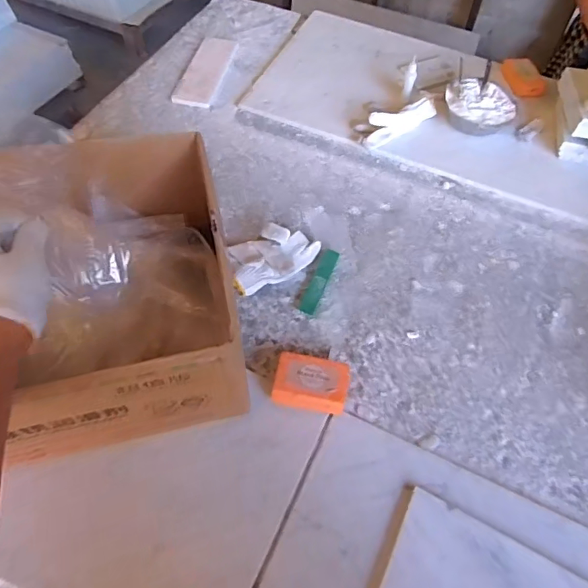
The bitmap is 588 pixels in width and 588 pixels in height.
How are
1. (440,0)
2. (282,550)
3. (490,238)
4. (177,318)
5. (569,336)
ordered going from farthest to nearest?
(440,0), (490,238), (569,336), (177,318), (282,550)

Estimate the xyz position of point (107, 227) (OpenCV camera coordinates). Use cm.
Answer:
(-22.6, -8.6, 61.8)

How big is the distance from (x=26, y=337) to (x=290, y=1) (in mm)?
2078

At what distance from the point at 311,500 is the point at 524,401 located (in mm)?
316

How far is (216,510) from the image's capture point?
589 millimetres

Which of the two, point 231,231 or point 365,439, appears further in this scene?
point 231,231

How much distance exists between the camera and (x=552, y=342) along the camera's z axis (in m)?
0.71

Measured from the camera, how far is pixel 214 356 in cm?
47.0

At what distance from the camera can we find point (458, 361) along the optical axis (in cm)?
69.4

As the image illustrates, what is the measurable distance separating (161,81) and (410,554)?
0.93 meters

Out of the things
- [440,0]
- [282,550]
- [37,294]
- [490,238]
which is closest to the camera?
[37,294]

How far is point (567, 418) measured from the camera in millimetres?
655

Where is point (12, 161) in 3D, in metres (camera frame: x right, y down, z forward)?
(-0.319, -0.155, 0.573)

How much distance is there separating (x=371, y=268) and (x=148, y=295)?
1.116 ft

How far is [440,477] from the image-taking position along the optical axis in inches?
23.83

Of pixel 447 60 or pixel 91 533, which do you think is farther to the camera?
pixel 447 60

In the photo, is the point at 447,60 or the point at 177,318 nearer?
the point at 177,318

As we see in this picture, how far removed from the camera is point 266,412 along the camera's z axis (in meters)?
0.63

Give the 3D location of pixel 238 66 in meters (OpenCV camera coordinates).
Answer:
(-0.115, -0.489, 1.018)

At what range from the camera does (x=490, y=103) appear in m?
0.90

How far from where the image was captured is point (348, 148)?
902mm

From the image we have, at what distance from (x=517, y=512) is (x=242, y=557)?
1.039 feet

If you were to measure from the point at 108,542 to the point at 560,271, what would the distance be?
725mm
